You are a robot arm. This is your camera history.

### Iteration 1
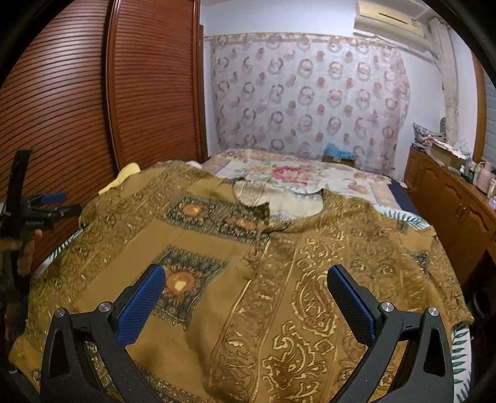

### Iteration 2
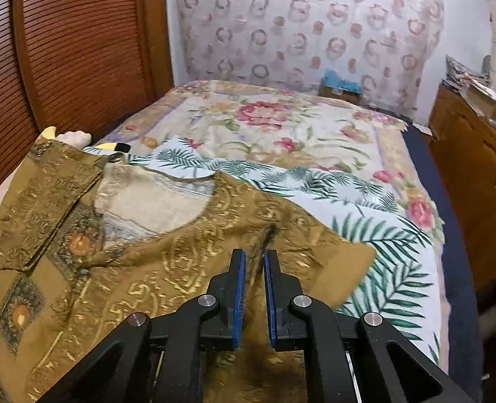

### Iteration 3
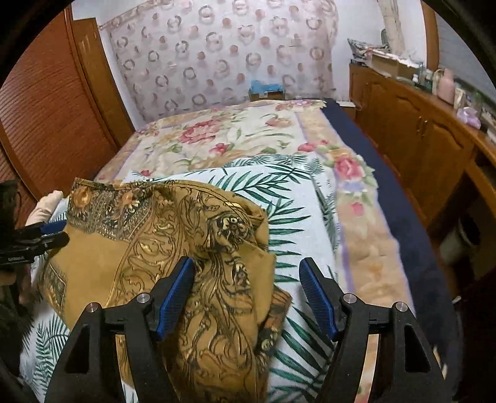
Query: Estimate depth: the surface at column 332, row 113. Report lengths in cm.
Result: 101
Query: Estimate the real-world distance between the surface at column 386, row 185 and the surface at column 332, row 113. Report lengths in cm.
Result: 69
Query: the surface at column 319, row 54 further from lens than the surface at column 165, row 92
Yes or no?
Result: no
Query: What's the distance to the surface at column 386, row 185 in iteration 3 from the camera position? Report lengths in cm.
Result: 55
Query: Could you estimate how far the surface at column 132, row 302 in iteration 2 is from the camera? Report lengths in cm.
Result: 17
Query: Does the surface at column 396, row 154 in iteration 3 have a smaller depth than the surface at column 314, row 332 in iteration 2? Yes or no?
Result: no
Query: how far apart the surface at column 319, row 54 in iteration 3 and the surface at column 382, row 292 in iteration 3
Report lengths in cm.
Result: 185
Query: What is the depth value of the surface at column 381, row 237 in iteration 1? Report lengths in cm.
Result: 27
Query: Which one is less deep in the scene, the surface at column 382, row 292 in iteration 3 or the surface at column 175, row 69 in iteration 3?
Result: surface at column 382, row 292 in iteration 3
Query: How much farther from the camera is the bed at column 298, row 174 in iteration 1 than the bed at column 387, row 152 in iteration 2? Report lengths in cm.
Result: 37
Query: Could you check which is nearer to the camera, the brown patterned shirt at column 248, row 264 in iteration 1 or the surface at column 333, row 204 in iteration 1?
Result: brown patterned shirt at column 248, row 264 in iteration 1
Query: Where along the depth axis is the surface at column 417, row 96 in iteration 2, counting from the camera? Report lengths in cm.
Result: 137
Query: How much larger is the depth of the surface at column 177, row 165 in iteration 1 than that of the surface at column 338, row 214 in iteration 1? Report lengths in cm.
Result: 10
